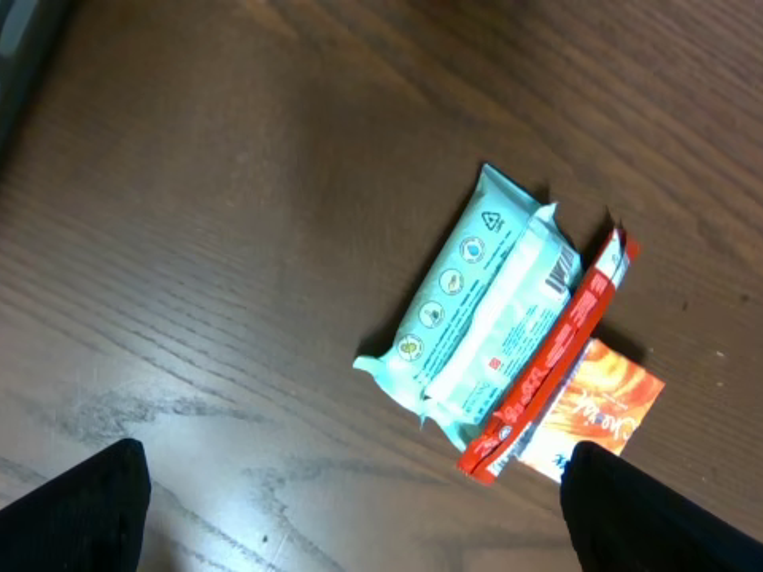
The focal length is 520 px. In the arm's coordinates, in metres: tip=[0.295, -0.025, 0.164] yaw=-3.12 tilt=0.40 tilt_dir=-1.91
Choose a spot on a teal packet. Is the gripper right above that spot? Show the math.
Teal packet: pixel (491, 299)
Spot straight below the gripper: (300, 323)
Error right in the picture ≈ 0.091 m
Error up in the picture ≈ 0.015 m
Picture right, in the arm's axes = (cos(yaw), sin(yaw)) = (cos(-3.12), sin(-3.12)) = (-1.000, -0.022)
Picture up, in the arm's axes = (-sin(yaw), cos(yaw)) = (0.022, -1.000)
Move = error right · picture right + error up · picture up = 0.091 · (-1.000, -0.022) + 0.015 · (0.022, -1.000) = (-0.091, -0.017) m
Goal = tip + move = (0.295, -0.025) + (-0.091, -0.017) = (0.204, -0.042) m
Length of the move = √((-0.091)² + (-0.017)²) = 0.093 m
Lined up (within 0.02 m)? 0.093 ≥ 0.02, so no
